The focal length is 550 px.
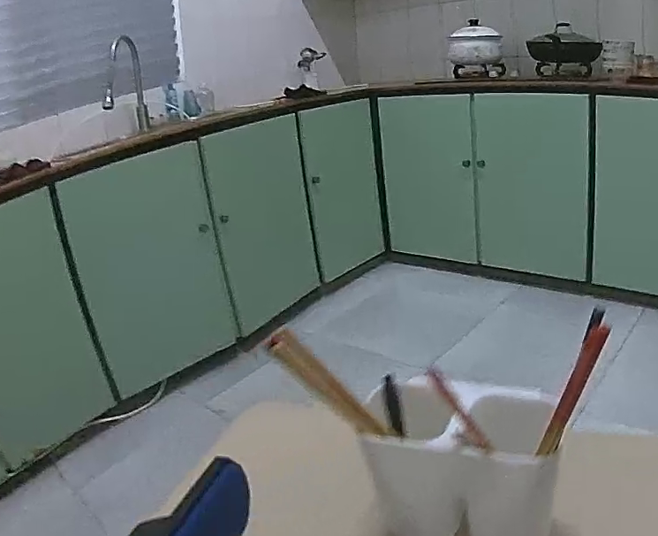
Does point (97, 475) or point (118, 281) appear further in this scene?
point (118, 281)

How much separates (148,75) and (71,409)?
1306mm

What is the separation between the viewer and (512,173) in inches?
74.31

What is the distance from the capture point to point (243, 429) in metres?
0.610

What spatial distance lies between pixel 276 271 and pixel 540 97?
111.3cm

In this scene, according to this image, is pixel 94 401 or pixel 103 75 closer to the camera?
pixel 94 401

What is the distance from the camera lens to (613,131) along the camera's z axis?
156.0 cm

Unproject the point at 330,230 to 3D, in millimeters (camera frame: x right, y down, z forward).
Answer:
(5, -149, 2171)

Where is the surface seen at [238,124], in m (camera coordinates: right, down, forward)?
(-0.316, -0.474, 1.762)

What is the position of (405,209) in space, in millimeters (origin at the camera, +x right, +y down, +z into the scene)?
(324, -252, 2306)

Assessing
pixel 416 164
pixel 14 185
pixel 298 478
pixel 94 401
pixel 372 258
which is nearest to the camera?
pixel 298 478

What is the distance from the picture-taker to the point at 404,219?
2337 mm

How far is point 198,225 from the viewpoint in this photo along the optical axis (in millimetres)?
1700

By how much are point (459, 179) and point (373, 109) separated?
0.495 meters

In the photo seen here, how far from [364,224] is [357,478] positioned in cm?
186.2

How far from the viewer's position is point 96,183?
4.752ft

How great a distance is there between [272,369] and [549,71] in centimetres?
152.5

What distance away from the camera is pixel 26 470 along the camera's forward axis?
140.7 cm

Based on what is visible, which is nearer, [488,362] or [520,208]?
[488,362]

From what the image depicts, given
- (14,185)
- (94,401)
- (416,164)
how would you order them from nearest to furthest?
1. (14,185)
2. (94,401)
3. (416,164)

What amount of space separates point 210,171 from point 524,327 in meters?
1.151

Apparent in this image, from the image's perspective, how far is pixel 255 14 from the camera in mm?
2360

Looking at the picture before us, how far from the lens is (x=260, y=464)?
0.546 metres
